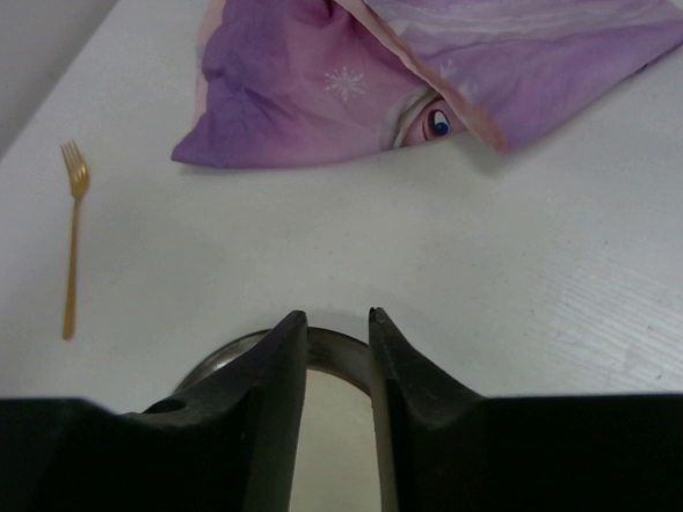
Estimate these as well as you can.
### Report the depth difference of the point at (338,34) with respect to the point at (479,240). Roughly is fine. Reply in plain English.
The point at (338,34) sits 79 mm further back.

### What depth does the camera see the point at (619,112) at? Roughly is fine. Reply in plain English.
297 mm, roughly.

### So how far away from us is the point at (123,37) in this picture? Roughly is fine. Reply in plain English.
Estimated at 547 mm.

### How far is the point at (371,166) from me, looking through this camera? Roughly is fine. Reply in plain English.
The depth is 353 mm.

